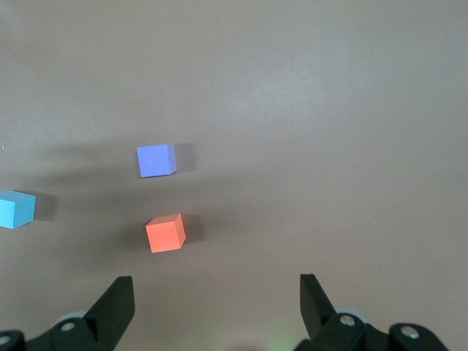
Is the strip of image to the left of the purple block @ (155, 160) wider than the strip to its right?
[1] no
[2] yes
[1]
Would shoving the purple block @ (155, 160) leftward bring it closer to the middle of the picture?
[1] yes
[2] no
[2]
